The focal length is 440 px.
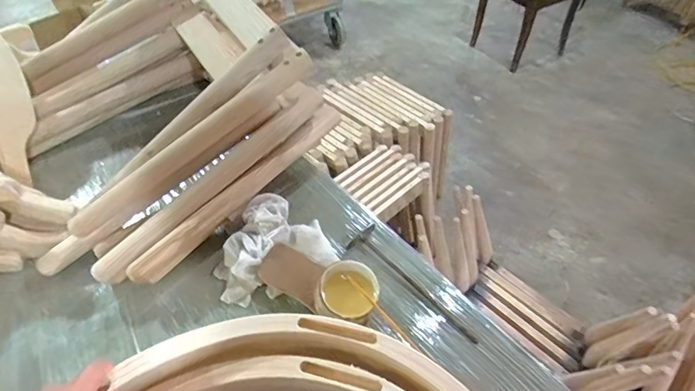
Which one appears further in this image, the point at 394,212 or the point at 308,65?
the point at 394,212

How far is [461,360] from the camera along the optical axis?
564 millimetres

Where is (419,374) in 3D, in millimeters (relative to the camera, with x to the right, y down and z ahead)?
(75, 185, 451)

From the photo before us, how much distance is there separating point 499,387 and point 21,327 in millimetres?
635

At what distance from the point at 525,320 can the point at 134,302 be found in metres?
0.891

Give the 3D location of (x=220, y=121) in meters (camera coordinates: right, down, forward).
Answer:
(-0.195, -0.114, 0.669)

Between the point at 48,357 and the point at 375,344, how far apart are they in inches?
16.79

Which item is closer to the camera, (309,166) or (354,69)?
(309,166)

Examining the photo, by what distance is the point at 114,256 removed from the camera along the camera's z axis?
599 mm

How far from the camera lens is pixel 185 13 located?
859 mm

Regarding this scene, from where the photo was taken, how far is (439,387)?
1.451 ft

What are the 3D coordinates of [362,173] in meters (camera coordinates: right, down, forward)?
(0.047, -0.071, 1.418)

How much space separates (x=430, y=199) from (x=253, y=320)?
3.433ft

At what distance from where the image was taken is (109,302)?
0.613 metres

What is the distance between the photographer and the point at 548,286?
1.641 meters

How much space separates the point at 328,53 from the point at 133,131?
1950 mm

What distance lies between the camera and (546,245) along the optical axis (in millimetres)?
1723

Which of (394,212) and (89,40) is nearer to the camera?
(89,40)

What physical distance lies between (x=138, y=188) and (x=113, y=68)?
0.350m

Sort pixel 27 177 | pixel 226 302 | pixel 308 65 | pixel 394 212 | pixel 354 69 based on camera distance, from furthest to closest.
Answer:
1. pixel 354 69
2. pixel 394 212
3. pixel 27 177
4. pixel 308 65
5. pixel 226 302

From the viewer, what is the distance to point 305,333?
47.2cm

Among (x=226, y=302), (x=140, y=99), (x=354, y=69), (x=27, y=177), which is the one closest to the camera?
(x=226, y=302)

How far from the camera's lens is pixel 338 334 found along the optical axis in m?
0.474
